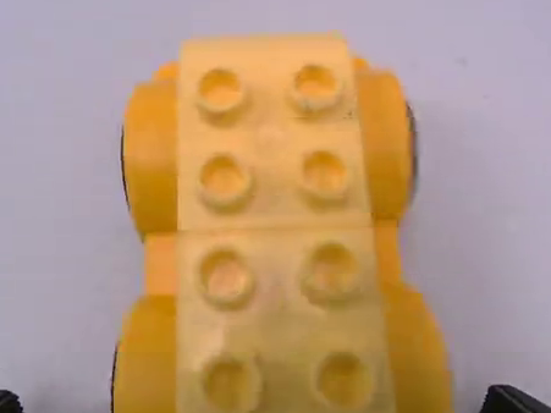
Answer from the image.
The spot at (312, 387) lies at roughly 6.6 centimeters from the camera.
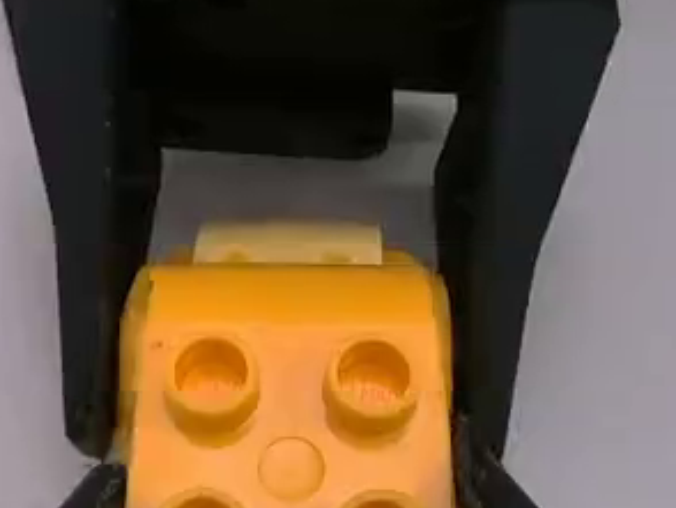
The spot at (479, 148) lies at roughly 15.2 centimeters from the camera.
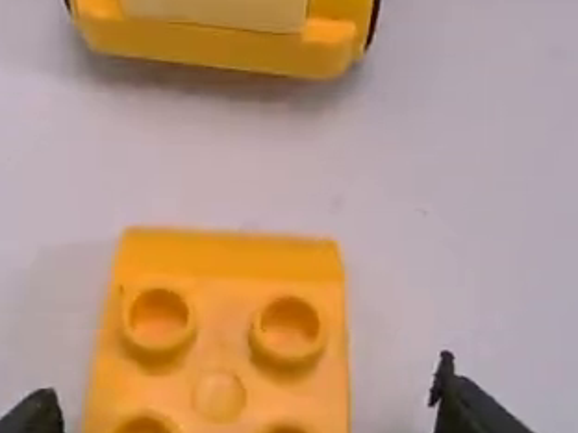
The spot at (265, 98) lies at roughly 14.3 centimeters from the camera.
